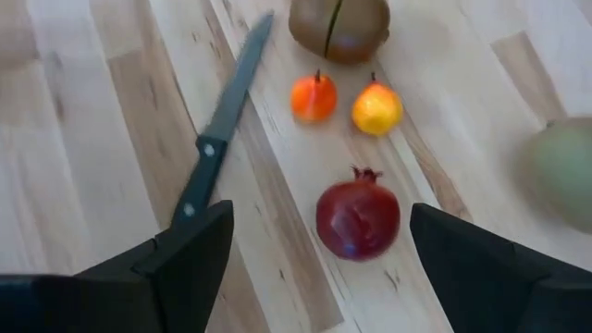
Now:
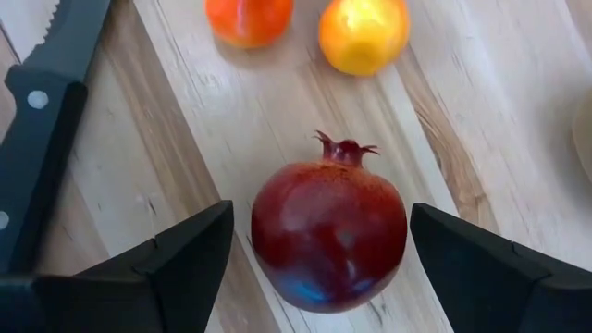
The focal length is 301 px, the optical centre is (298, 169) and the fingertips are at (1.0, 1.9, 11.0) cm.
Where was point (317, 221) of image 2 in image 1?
[350, 208]
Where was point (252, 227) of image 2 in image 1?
[316, 214]
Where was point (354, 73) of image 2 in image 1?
[373, 133]
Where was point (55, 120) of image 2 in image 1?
[216, 161]
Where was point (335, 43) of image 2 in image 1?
[360, 118]
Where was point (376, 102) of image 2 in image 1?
[388, 149]
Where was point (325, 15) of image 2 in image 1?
[354, 104]
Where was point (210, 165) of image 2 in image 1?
[290, 185]
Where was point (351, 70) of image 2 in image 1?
[370, 132]
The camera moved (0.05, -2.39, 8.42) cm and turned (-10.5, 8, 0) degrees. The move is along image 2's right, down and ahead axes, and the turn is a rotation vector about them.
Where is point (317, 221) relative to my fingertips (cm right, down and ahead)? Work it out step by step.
Same point in image 1: (350, 208)
Lens distortion: small
Corrected for the turn = (350, 208) rotated by (10.5, -8, 0) degrees = (307, 152)
Parallax in y = 152 − 221 = -69 px
Pixels from centre = 152 − 169 = -17 px
Depth = (focal length × move down − pixels from centre × move ahead) ÷ parallax = (301 × (-2.39) − (-17) × 8.42) ÷ (-69) = (-719.39 − (-143.14)) ÷ (-69) = -576.25 ÷ (-69) = 8.4 cm
Right of the camera = (x − centre x) × depth ÷ focal length = (317 − 298) × 8.4 ÷ 301 = 0.5 cm
Down from the camera = (y − centre y) × depth ÷ focal length = (221 − 169) × 8.4 ÷ 301 = 1.5 cm
Offset = (right, down, depth) − fingertips = (0.5, 1.5, 8.4) − (1.0, 1.9, 11.0) = (-0.5, -0.4, -2.6) cm
Between the fingers? maybe
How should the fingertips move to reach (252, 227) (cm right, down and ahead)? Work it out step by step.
Same point in image 1: (316, 214)
Lens distortion: small
Corrected for the turn = (316, 214) rotated by (10.5, -8, 0) degrees = (274, 158)
Parallax in y = 158 − 227 = -69 px
Pixels from centre = 158 − 169 = -11 px
Depth = (focal length × move down − pixels from centre × move ahead) ÷ parallax = (301 × (-2.39) − (-11) × 8.42) ÷ (-69) = (-719.39 − (-92.62)) ÷ (-69) = -626.77 ÷ (-69) = 9.1 cm
Right of the camera = (x − centre x) × depth ÷ focal length = (252 − 298) × 9.1 ÷ 301 = -1.4 cm
Down from the camera = (y − centre y) × depth ÷ focal length = (227 − 169) × 9.1 ÷ 301 = 1.8 cm
Offset = (right, down, depth) − fingertips = (-1.4, 1.8, 9.1) − (1.0, 1.9, 11.0) = (-2.4, -0.1, -1.9) cm
Between the fingers? maybe
